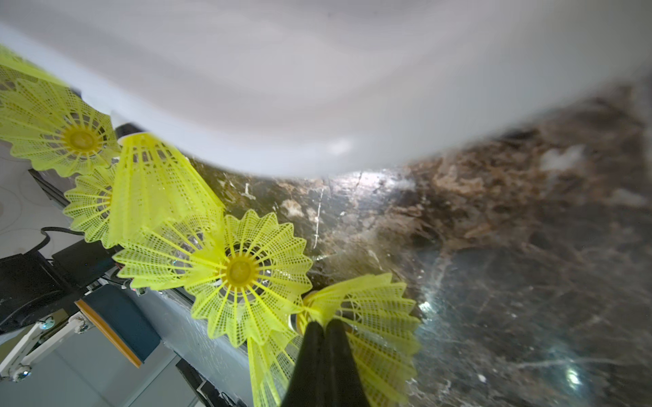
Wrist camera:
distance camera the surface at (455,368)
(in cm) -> The surface at (455,368) appears at a camera distance of 13cm.
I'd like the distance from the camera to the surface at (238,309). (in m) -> The camera sees the surface at (238,309) at a depth of 0.13m.
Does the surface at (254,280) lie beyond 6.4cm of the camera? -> yes
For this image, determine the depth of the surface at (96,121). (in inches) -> The range from the camera to the surface at (96,121) is 8in.
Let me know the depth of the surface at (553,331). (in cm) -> From the lens, the surface at (553,331) is about 9cm away.
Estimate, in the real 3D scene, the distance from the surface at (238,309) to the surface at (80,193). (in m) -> In the real scene, the surface at (238,309) and the surface at (80,193) are separated by 0.15m, point to point.
